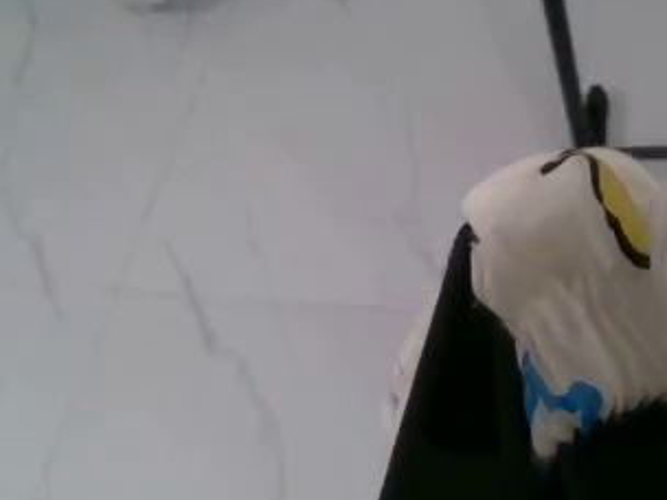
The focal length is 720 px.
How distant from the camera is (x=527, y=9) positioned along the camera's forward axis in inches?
51.12

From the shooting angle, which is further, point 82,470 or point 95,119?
point 95,119

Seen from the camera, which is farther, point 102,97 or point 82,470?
point 102,97

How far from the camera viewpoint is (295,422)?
1.106 m

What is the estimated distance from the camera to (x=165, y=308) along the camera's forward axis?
4.272 ft

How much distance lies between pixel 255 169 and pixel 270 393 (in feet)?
1.435

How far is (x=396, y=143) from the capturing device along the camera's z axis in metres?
1.275

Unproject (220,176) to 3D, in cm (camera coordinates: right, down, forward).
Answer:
(-20.4, -13.8, 139.4)

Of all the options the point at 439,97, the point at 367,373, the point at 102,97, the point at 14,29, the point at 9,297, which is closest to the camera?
the point at 367,373

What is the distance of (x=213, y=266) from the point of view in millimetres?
1304

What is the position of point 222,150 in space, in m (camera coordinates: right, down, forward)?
(-0.204, -0.191, 1.423)

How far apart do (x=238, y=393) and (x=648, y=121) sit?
31.28 inches

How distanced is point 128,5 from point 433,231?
3.162 feet

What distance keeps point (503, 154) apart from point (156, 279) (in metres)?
0.651

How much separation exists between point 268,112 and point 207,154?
0.142 metres

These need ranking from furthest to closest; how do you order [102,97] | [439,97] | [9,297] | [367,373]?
1. [102,97]
2. [9,297]
3. [439,97]
4. [367,373]

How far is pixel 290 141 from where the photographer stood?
1.369m

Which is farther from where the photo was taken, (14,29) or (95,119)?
(14,29)

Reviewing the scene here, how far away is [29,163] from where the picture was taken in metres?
1.607

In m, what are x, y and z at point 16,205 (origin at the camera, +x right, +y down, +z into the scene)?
(-0.627, -0.091, 1.560)

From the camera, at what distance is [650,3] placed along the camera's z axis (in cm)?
120.4

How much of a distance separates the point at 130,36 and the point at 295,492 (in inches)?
43.46

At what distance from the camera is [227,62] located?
152.9 centimetres
